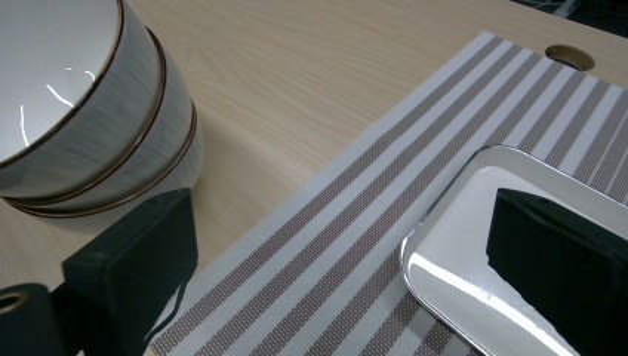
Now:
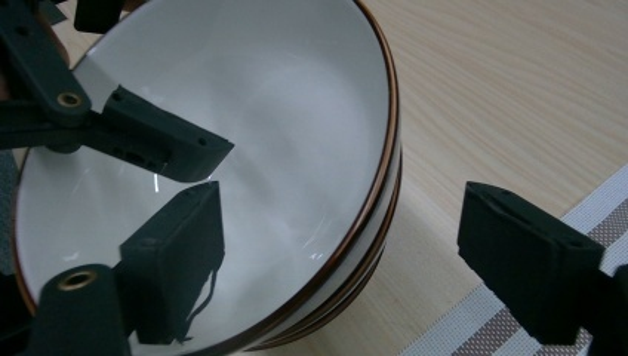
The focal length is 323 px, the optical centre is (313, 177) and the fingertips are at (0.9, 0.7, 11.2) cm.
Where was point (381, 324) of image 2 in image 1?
[225, 225]
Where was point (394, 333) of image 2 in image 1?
[234, 228]
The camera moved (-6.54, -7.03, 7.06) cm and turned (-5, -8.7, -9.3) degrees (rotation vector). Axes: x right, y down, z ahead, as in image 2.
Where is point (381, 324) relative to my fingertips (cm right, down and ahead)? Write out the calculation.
In image 1: (225, 225)
Lens distortion: small
With the camera's turn undone = (225, 225) rotated by (5, 8.7, 9.3) degrees = (272, 185)
Shift in y = 185 − 324 = -139 px
Pixels from centre = 185 − 177 = 8 px
Depth = (focal length × move down − pixels from centre × move ahead) ÷ shift = (323 × (-7.03) − 8 × 7.06) ÷ (-139) = (-2270.69 − 56.48) ÷ (-139) = -2327.17 ÷ (-139) = 16.7 cm
Right of the camera = (x − centre x) × depth ÷ focal length = (381 − 313) × 16.7 ÷ 323 = 3.5 cm
Down from the camera = (y − centre y) × depth ÷ focal length = (324 − 177) × 16.7 ÷ 323 = 7.6 cm
Offset = (right, down, depth) − fingertips = (3.5, 7.6, 16.7) − (0.9, 0.7, 11.2) = (2.6, 6.9, 5.5) cm
Between the fingers? no
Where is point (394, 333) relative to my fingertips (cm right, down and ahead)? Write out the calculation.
In image 1: (234, 228)
Lens distortion: small
With the camera's turn undone = (234, 228) rotated by (5, 8.7, 9.3) degrees = (280, 190)
Shift in y = 190 − 333 = -143 px
Pixels from centre = 190 − 177 = 13 px
Depth = (focal length × move down − pixels from centre × move ahead) ÷ shift = (323 × (-7.03) − 13 × 7.06) ÷ (-143) = (-2270.69 − 91.78) ÷ (-143) = -2362.47 ÷ (-143) = 16.5 cm
Right of the camera = (x − centre x) × depth ÷ focal length = (394 − 313) × 16.5 ÷ 323 = 4.1 cm
Down from the camera = (y − centre y) × depth ÷ focal length = (333 − 177) × 16.5 ÷ 323 = 8.0 cm
Offset = (right, down, depth) − fingertips = (4.1, 8.0, 16.5) − (0.9, 0.7, 11.2) = (3.2, 7.3, 5.3) cm
Between the fingers? no
